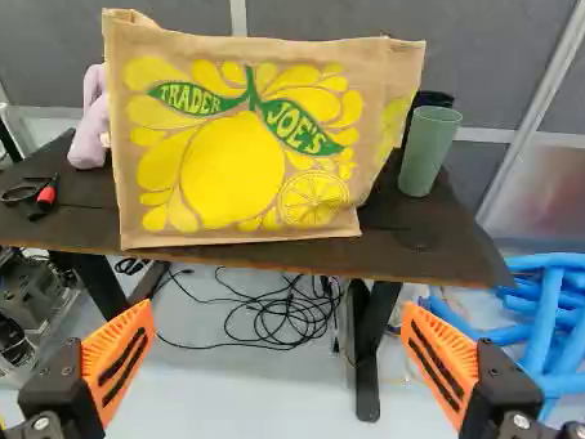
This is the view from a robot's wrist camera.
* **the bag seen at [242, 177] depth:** 20.3 in
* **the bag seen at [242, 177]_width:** 16.8 in
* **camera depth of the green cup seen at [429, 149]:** 24.8 in
